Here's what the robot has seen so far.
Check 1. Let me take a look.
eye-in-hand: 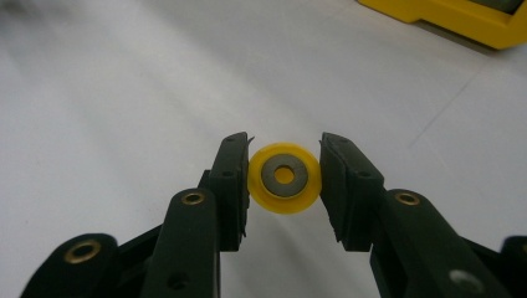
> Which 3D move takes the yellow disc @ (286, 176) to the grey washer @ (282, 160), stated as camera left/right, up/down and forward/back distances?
Left: 0.1 centimeters, up: 0.5 centimeters and back: 0.1 centimeters.
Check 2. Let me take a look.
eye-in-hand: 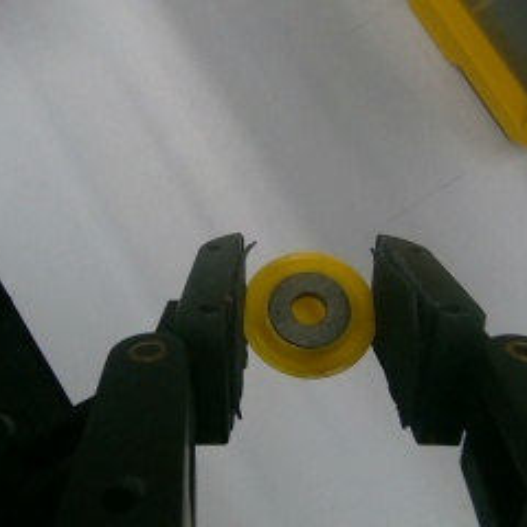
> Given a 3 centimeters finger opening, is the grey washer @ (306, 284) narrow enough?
Yes.
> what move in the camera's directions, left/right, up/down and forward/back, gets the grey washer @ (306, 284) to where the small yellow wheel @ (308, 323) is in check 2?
Right: 0.0 centimeters, down: 0.8 centimeters and forward: 0.0 centimeters.
